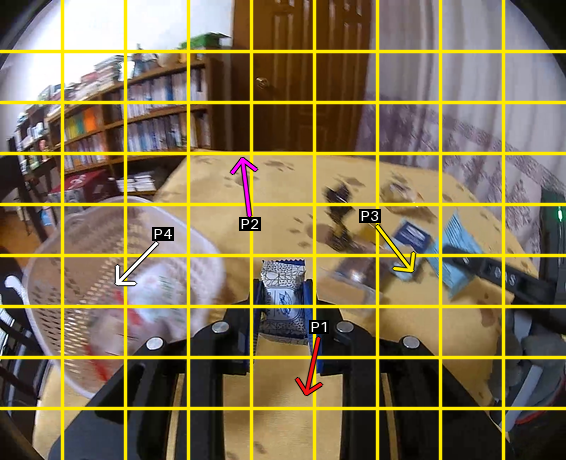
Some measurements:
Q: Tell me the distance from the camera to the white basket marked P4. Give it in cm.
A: 18.7 centimetres.
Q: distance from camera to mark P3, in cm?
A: 23.5 centimetres.
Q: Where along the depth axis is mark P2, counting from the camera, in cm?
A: 48.0 centimetres.
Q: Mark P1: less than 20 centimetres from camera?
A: Yes.
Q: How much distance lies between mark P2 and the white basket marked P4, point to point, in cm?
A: 38.2 centimetres.
